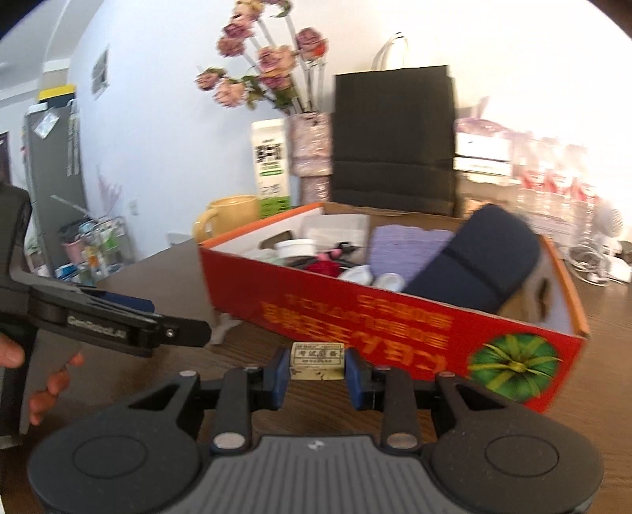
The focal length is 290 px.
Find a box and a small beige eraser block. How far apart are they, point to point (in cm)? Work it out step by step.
Box: pixel (426, 338), depth ≈ 17.1 cm
Small beige eraser block: pixel (312, 361), depth ≈ 12.5 cm
Gap in the image plane ≈ 6.9 cm
Depth gap = 17.1 − 12.5 = 4.6 cm
Straight-line distance = √(gap in the image plane² + depth gap²) = √(6.9² + 4.6²) = 8.3 cm
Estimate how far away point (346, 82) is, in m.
0.503
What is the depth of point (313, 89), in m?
0.535
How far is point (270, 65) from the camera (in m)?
0.458
